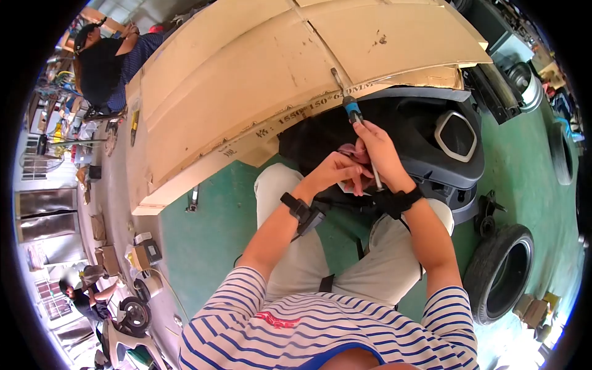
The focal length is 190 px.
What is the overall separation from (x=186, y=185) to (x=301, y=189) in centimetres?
50.2

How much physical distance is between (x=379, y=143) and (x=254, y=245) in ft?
0.988

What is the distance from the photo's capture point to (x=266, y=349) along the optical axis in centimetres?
15.4

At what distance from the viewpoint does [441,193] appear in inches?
22.86

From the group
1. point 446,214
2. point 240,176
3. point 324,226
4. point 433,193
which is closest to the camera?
point 446,214

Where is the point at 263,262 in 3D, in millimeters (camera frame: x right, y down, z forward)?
(-76, 127, 359)

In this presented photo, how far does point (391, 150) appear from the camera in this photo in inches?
11.17

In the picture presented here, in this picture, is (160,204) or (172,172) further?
(160,204)

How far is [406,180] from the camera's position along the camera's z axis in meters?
0.282

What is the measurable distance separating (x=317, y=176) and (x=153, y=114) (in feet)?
2.186

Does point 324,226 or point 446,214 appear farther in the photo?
point 324,226

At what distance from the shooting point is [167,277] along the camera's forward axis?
1.111m

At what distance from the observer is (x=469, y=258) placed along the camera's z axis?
2.518ft

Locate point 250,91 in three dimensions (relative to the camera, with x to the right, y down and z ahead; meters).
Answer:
(-0.120, -0.247, 0.379)

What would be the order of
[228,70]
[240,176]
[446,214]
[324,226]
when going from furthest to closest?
1. [240,176]
2. [324,226]
3. [228,70]
4. [446,214]

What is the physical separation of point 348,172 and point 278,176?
0.586ft

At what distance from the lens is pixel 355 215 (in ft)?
2.533

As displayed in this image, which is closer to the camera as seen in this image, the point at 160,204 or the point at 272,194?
the point at 272,194

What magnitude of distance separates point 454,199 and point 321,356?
80.7 centimetres

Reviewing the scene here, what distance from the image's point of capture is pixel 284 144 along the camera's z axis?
25.38 inches

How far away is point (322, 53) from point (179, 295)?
1.653 metres

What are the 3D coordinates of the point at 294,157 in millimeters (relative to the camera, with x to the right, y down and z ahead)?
(-25, -143, 648)

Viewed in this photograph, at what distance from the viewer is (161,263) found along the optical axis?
1.114 meters
